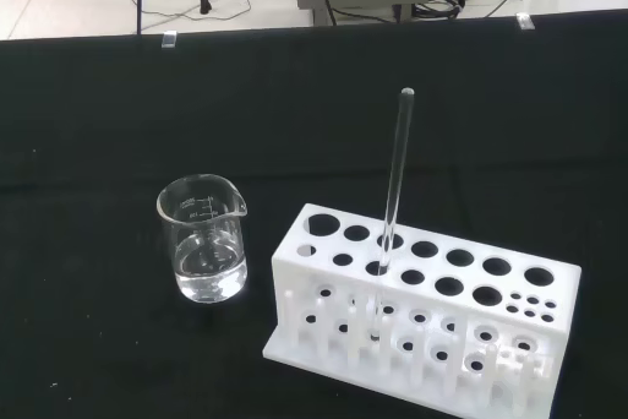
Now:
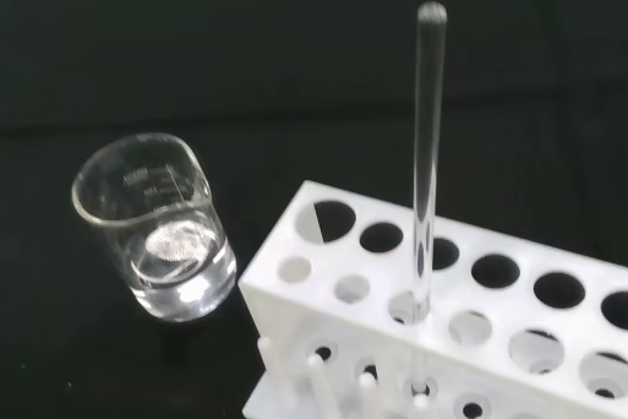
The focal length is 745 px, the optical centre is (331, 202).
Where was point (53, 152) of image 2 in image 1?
[98, 199]
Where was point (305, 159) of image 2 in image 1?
[287, 205]
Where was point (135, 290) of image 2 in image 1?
[183, 279]
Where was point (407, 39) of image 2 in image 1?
[350, 132]
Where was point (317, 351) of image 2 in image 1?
[307, 317]
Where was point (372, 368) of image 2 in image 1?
[344, 326]
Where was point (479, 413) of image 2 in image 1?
[412, 347]
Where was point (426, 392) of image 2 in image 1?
[380, 337]
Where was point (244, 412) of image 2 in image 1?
[263, 352]
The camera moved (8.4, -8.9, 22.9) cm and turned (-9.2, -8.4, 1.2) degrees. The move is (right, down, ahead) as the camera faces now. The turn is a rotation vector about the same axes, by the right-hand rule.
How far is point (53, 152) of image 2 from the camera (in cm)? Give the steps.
Same point in image 1: (98, 199)
Lens distortion: small
With the camera's turn undone = (98, 199) rotated by (9.2, 8.4, -1.2) degrees = (210, 84)
Disparity in x = 210 - 53 = 157 px
Pixels from centre = 210 - 331 = -121 px
Depth = (focal length * move right - pixels from centre * move ahead) / disparity = (745 * 8.4 - (-121) * 22.9) / 157 = (6258 - (-2770.9)) / 157 = 9028.9 / 157 = 57.5 cm
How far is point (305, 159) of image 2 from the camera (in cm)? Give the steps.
Same point in image 1: (287, 205)
Lens distortion: small
With the camera's turn undone = (287, 205) rotated by (9.2, 8.4, -1.2) degrees = (396, 84)
Disparity in x = 396 - 305 = 91 px
Pixels from centre = 396 - 331 = 65 px
Depth = (focal length * move right - pixels from centre * move ahead) / disparity = (745 * 8.4 - 65 * 22.9) / 91 = (6258 - 1488.5) / 91 = 4769.5 / 91 = 52.4 cm
